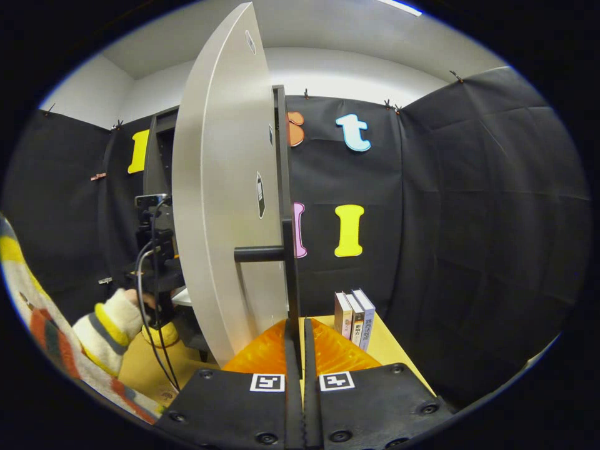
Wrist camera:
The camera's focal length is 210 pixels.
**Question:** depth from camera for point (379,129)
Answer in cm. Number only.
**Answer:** 100.8

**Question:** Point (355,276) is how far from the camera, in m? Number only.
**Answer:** 1.050

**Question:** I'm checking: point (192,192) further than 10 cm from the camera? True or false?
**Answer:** False.

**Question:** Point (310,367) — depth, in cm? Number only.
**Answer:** 6.8

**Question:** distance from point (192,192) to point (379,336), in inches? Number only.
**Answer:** 32.2

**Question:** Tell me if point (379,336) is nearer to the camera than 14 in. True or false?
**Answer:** False.

